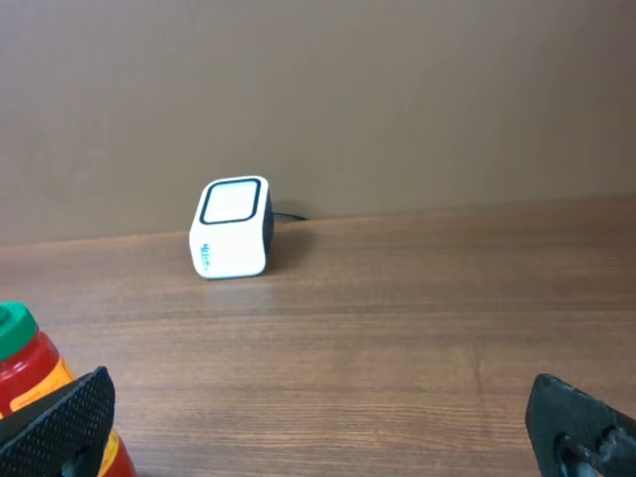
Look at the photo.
my fingertips and the bottle: how far apart in cm?
Answer:
17.5 cm
